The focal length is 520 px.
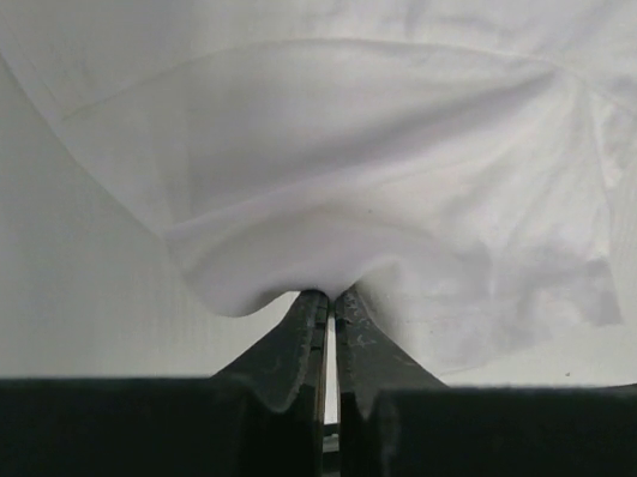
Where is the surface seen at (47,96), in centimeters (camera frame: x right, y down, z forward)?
(-8.1, -4.2, 15.5)

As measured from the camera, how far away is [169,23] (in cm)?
15.4

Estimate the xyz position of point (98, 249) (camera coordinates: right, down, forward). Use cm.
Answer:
(-7.2, 0.4, 17.3)

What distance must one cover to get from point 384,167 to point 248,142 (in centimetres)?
4.8

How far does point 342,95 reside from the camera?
0.557 feet

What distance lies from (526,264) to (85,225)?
0.537 feet

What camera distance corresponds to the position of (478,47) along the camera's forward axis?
0.173m

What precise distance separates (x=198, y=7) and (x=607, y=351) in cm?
21.9

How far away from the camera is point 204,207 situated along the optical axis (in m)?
0.174

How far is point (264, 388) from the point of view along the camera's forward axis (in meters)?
0.075

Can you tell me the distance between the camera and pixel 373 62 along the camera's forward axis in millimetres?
168

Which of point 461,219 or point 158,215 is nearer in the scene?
point 158,215

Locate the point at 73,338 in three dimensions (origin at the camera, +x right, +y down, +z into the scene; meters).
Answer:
(-0.085, 0.035, 0.181)

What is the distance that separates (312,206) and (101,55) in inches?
3.18

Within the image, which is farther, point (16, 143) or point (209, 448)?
point (16, 143)

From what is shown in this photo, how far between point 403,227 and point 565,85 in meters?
0.078

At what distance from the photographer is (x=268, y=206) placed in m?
0.178

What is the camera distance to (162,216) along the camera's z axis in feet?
0.567

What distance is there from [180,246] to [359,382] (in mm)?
114

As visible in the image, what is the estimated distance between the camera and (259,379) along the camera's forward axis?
3.14 inches

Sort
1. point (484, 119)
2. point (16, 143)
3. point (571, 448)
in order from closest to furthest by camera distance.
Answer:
point (571, 448) → point (16, 143) → point (484, 119)

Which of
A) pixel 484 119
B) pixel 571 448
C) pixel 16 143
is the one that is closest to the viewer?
pixel 571 448
